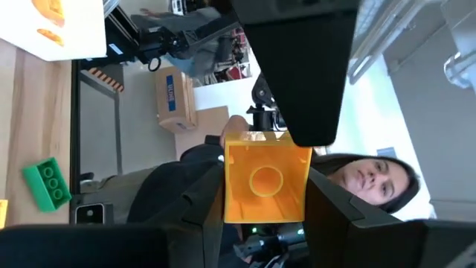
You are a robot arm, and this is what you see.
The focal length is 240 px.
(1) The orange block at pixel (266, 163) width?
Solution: 3 cm.
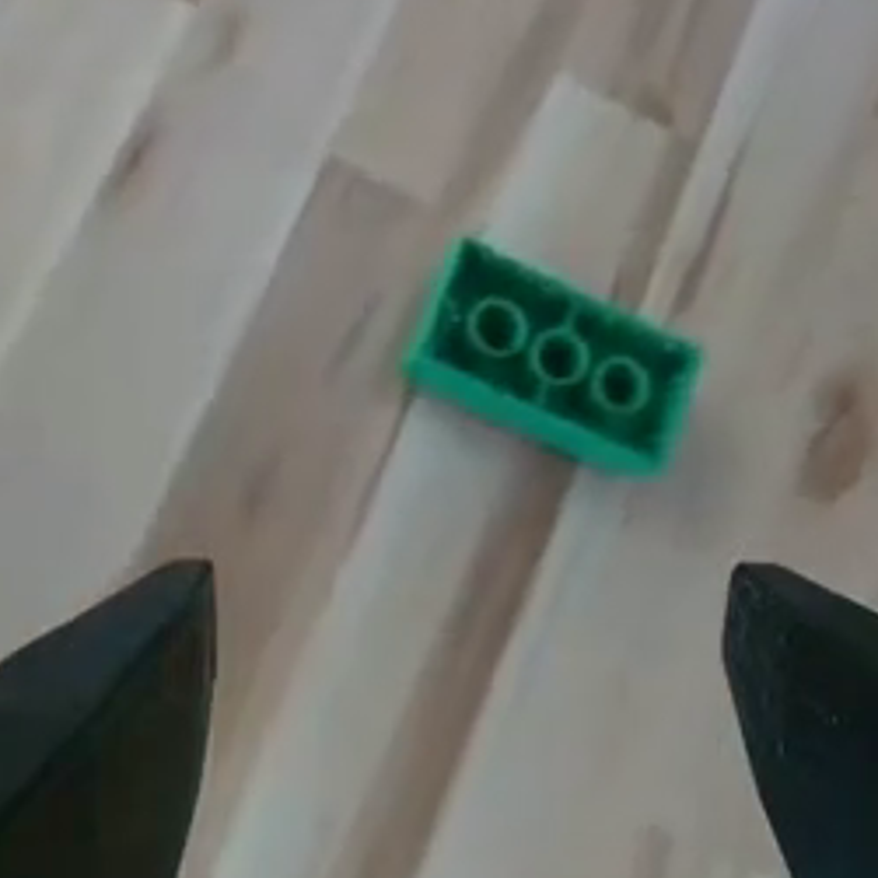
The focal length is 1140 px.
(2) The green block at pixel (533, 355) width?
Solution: 3 cm.
